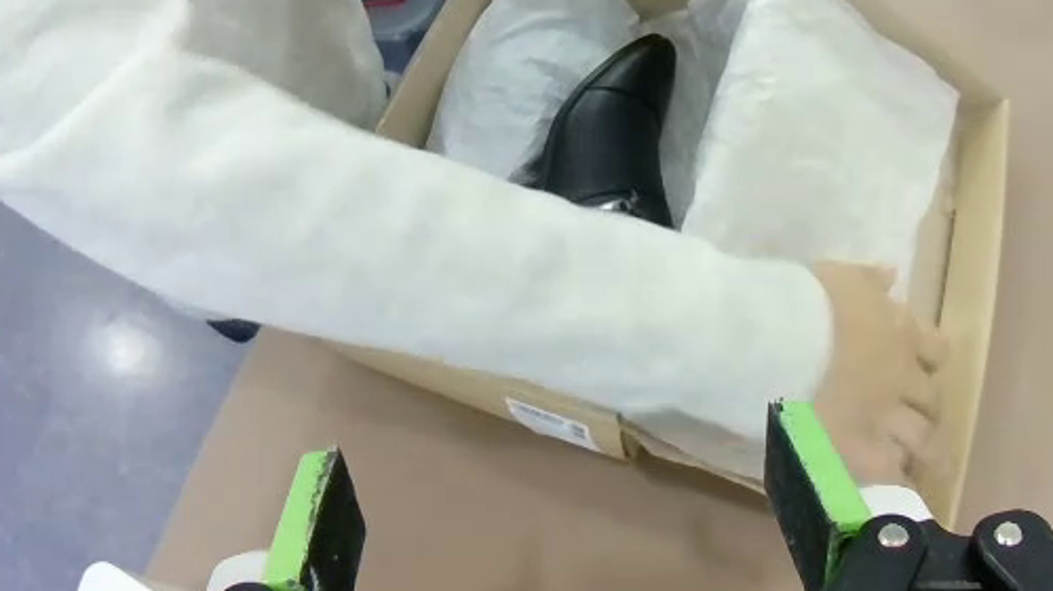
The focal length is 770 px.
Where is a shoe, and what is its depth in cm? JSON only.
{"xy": [598, 163], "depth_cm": 48.1}
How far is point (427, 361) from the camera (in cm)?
43.8
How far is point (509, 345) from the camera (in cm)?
30.2
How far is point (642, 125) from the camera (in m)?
0.506
